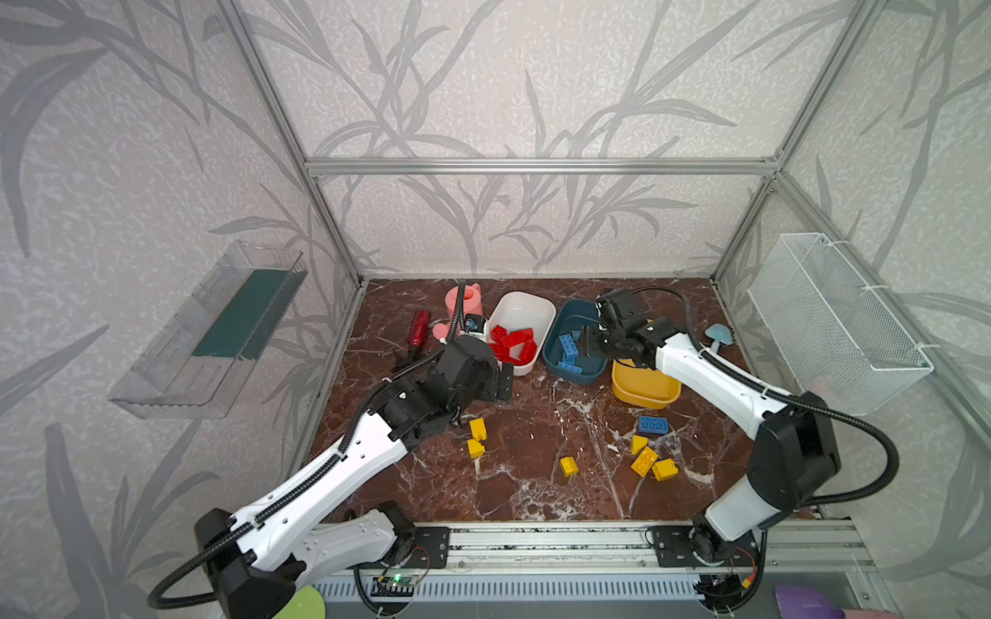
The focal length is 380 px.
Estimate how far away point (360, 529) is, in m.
0.586
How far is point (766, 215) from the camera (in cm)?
104.7
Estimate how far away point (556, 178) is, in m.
1.018
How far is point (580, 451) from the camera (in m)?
0.875
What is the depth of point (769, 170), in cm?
96.2
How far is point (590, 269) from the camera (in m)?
1.261
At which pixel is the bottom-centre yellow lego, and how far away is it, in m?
(570, 468), 0.828 m
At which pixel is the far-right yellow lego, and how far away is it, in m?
(664, 469), 0.830 m
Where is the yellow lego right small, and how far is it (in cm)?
(639, 442), 86.4 cm
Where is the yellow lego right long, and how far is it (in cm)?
(646, 458), 85.5 cm
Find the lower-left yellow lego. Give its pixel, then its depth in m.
(476, 450), 0.854 m
